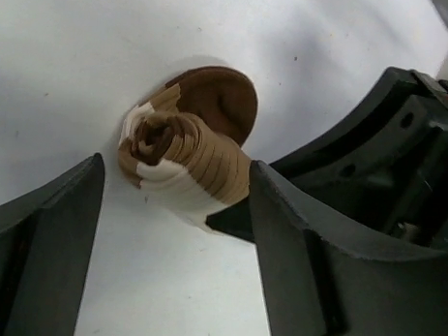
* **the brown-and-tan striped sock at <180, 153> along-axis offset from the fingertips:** 1.4 centimeters.
